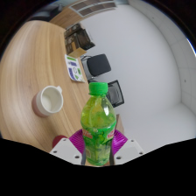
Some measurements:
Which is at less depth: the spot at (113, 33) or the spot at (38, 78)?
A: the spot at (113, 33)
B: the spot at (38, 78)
B
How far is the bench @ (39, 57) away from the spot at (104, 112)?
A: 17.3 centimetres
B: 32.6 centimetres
B
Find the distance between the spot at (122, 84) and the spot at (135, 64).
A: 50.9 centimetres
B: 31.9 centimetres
A
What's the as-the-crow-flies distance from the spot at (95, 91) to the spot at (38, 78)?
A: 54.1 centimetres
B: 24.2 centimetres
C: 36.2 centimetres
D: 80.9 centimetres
B
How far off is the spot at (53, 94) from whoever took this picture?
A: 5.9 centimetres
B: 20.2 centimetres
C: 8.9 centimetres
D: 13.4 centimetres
B
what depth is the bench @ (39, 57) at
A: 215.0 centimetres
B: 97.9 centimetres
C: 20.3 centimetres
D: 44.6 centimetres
C
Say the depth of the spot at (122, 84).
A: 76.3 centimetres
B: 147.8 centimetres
B
